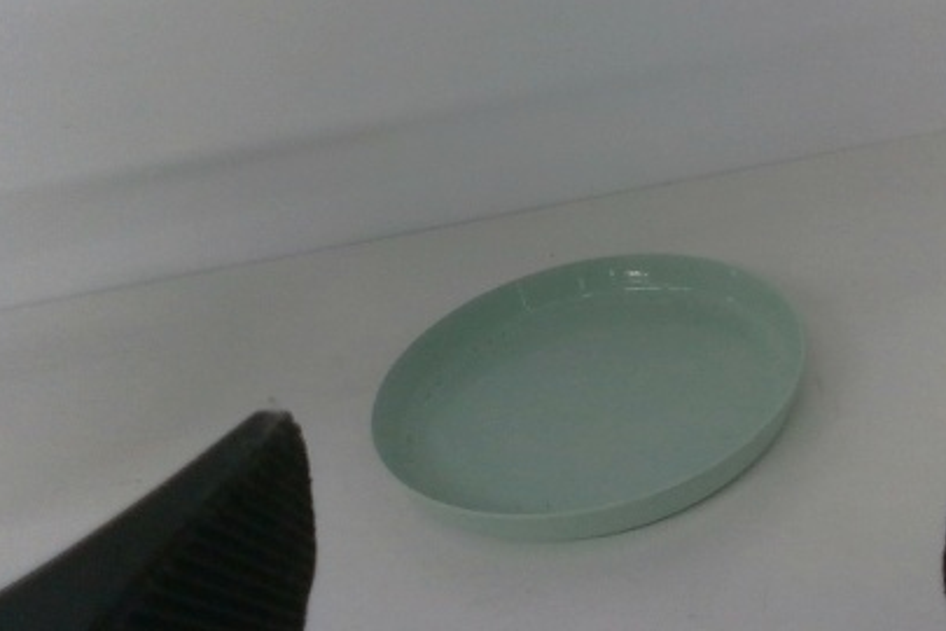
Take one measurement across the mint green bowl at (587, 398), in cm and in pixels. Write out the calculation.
Real size ~ 18.0 cm
Opposite edges: (379, 451), (803, 345)
Size in the image = sqrt((803 - 379)**2 + (451 - 345)**2) = 437 px
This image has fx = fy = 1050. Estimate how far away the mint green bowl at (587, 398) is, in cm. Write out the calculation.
Depth = focal length * real size / size in the image = 1050 * 18.0 / 437 = 43.2 cm
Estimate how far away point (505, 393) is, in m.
0.47
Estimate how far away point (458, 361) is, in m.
0.50
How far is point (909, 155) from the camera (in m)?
0.62
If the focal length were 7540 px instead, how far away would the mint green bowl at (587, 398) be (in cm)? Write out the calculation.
Depth = focal length * real size / size in the image = 7540 * 18.0 / 437 = 310.6 cm
